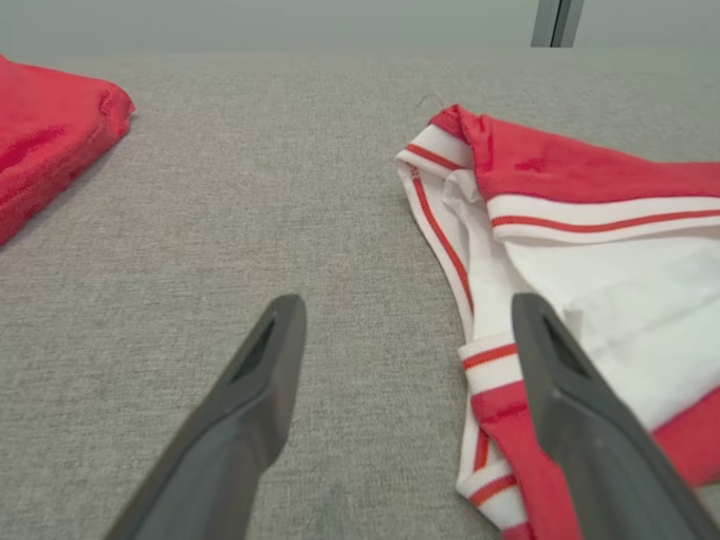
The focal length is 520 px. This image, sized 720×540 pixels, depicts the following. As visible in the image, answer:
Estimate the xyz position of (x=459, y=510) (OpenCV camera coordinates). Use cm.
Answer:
(2.8, 6.7, 14.0)

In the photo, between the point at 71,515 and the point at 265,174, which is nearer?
the point at 71,515

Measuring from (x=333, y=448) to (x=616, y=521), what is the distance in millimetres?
104

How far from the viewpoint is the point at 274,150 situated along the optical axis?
10.53 inches

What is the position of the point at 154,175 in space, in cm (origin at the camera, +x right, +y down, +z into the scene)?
(-9.6, -4.4, 25.4)

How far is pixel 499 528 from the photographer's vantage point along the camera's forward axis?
0.129m

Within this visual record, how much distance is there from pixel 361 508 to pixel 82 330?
0.378 ft

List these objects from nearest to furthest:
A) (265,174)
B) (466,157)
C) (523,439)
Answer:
(523,439) → (466,157) → (265,174)

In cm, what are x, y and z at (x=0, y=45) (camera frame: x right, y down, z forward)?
(-43.9, -27.5, 66.4)

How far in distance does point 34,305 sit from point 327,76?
0.742 ft

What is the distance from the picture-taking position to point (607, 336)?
0.149m

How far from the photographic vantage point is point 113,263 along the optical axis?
0.210m

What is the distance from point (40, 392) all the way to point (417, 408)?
11.9cm

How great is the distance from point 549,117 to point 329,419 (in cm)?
21.9

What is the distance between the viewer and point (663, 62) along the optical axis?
370 millimetres

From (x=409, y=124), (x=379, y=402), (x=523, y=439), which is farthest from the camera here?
(x=409, y=124)

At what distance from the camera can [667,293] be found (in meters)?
0.154

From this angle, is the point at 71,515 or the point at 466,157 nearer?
the point at 71,515

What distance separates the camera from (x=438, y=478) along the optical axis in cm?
14.6

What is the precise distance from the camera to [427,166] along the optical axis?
21.0 centimetres

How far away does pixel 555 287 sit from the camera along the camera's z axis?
0.538ft

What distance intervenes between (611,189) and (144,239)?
18.6 centimetres

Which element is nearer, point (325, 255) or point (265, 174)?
point (325, 255)
